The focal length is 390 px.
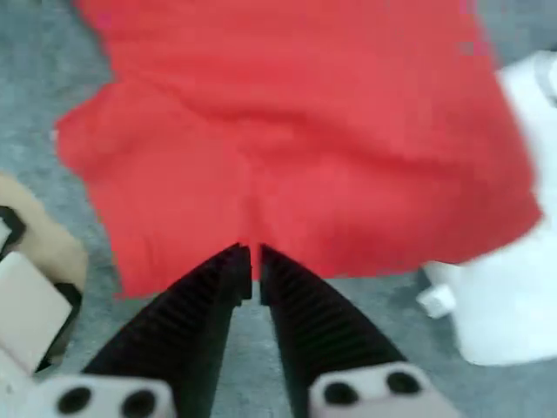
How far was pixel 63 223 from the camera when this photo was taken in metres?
0.21

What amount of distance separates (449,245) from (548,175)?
56 millimetres

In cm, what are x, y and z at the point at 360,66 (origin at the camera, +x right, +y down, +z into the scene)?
(4.0, -6.3, 18.1)

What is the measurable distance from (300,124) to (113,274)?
13.2 cm

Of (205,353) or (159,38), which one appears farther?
(159,38)

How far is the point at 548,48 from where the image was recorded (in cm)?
18.7

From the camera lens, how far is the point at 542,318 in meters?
0.22

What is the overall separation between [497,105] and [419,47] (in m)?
0.04

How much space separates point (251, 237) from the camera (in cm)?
21.2

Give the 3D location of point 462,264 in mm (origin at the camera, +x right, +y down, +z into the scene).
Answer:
(98, 31, 207)

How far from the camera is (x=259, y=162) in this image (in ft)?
0.65

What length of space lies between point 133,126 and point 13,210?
8.1 centimetres

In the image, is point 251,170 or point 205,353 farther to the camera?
point 251,170

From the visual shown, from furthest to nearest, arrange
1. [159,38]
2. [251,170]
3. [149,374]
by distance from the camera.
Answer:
[251,170] > [159,38] > [149,374]

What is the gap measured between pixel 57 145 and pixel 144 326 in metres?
0.13

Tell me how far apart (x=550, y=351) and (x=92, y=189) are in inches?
10.51

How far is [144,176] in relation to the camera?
0.20 meters

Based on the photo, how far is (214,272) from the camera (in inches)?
4.69

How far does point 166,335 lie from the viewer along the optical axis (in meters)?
0.09

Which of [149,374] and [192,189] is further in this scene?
[192,189]

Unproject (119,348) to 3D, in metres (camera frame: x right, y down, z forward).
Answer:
(-0.034, 0.032, 0.087)

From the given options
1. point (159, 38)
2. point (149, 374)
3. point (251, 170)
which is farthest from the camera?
point (251, 170)

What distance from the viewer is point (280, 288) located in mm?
113
